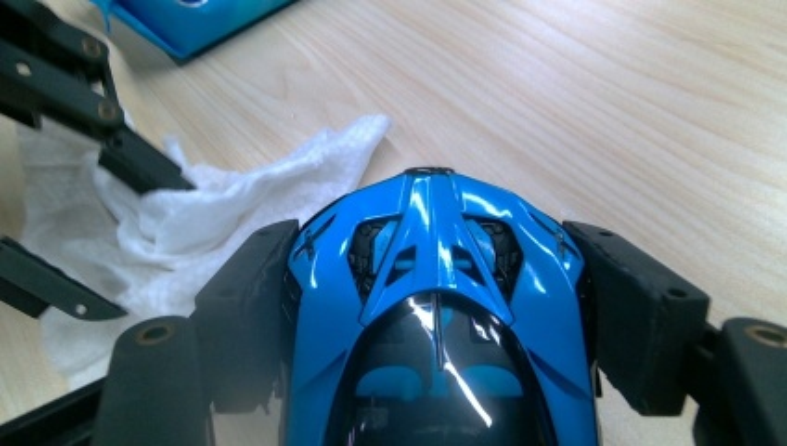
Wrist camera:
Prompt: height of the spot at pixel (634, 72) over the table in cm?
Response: 0.0 centimetres

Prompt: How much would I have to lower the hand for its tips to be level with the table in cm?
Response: 3.6 centimetres

